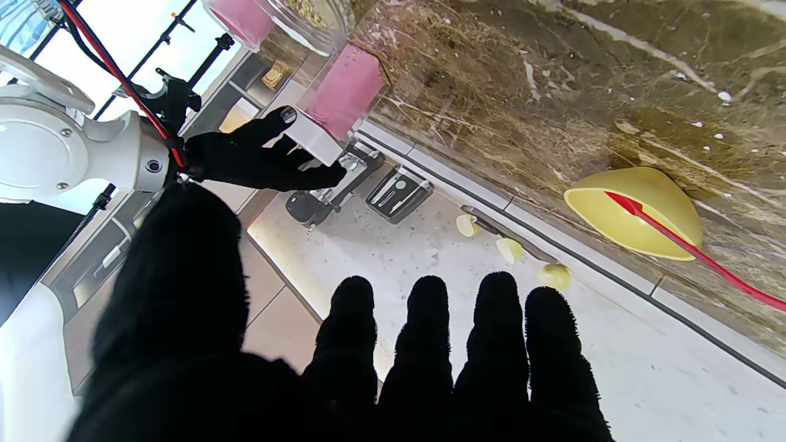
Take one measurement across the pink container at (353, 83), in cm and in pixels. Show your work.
Real span ~ 6.2 cm
Opposite edges: (325, 76), (368, 107)
Apparent span = sqrt((368 - 325)**2 + (107 - 76)**2) = 53 px
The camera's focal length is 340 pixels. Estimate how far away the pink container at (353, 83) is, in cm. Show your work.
Distance from the camera = focal length * real span / apparent span = 340 * 6.2 / 53 = 39.8 cm
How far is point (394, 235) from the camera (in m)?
0.609
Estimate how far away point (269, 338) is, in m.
0.637
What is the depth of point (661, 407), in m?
0.379
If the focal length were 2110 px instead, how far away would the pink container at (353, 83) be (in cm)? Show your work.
Distance from the camera = focal length * real span / apparent span = 2110 * 6.2 / 53 = 246.8 cm
